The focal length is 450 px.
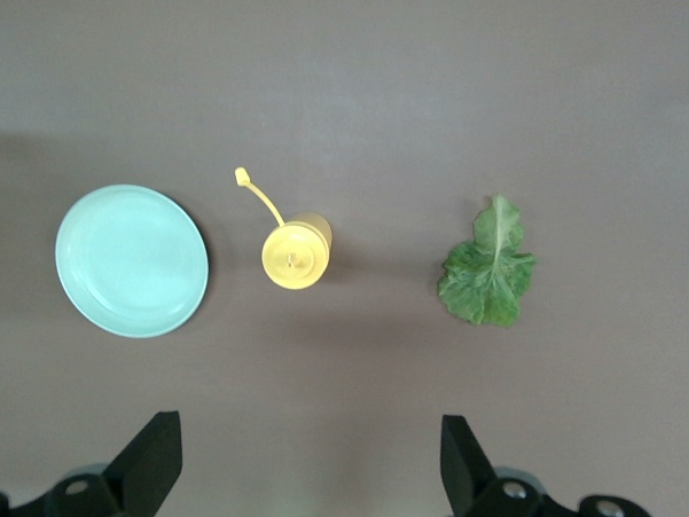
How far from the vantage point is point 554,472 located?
62.7 centimetres

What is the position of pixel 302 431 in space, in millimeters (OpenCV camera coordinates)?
(-60, 247, 628)

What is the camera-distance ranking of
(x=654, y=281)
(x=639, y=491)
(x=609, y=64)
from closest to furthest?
(x=609, y=64) < (x=654, y=281) < (x=639, y=491)

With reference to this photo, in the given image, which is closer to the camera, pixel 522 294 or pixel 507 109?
pixel 507 109

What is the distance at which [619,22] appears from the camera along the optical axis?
0.521 m

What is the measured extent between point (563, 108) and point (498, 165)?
4.01 inches

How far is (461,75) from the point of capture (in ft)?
1.760

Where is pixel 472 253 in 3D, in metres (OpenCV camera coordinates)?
(0.165, -0.006, 0.569)

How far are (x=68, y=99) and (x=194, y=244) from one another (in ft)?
0.784

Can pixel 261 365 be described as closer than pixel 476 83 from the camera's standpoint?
No

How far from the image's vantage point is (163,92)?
1.806ft

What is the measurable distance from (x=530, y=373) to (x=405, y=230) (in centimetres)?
26.2

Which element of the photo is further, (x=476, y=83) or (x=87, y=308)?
(x=87, y=308)

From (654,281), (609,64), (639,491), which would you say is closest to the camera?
(609,64)

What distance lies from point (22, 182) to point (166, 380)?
32.3cm

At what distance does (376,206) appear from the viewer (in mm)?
568

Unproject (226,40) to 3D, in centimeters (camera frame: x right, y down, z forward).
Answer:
(-14.3, -26.4, 53.7)

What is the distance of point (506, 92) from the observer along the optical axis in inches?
21.20

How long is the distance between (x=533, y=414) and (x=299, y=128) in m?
0.499

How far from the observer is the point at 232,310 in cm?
59.9

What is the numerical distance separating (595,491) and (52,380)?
0.798m

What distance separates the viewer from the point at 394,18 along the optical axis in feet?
1.731

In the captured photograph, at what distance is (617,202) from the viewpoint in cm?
55.8
